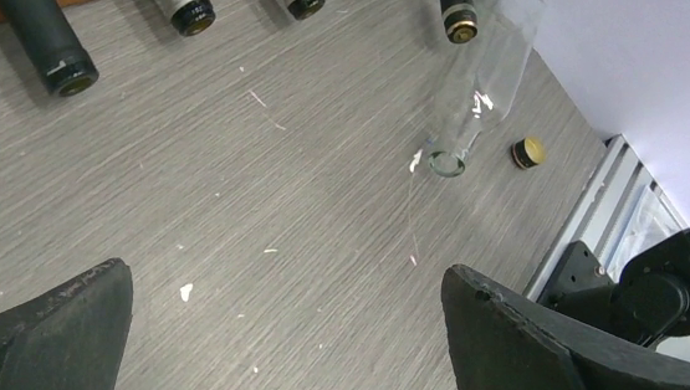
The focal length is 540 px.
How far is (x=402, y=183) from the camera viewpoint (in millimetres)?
445

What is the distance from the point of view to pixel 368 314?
38.1 centimetres

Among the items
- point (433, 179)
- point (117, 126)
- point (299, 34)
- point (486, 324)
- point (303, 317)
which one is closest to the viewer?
point (486, 324)

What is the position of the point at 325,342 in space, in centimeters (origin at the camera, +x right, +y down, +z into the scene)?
(-1.4, 9.8, 35.3)

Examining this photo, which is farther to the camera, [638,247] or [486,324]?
[638,247]

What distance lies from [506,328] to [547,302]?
0.409 meters

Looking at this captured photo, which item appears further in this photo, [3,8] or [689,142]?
[689,142]

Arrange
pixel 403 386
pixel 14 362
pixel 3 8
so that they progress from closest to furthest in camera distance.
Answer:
pixel 14 362 → pixel 3 8 → pixel 403 386

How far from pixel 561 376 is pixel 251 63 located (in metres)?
0.353

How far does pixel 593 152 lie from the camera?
0.645 meters

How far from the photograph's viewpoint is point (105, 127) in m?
0.315

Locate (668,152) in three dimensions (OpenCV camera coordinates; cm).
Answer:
(38.3, -5.0, 67.5)

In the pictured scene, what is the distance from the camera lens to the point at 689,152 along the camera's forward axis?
0.663 meters

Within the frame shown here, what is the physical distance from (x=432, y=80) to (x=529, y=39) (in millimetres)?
112

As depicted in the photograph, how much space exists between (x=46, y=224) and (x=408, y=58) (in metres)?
0.348

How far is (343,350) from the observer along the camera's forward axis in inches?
14.15

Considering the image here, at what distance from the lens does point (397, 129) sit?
46.6 cm

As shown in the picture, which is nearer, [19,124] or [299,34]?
[19,124]

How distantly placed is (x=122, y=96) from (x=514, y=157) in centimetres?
37.8

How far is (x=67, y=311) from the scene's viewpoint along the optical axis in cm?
10.2

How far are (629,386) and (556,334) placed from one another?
0.99 inches

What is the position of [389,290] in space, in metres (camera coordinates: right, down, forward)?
(0.032, 0.070, 0.400)

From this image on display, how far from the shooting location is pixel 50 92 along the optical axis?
0.905ft
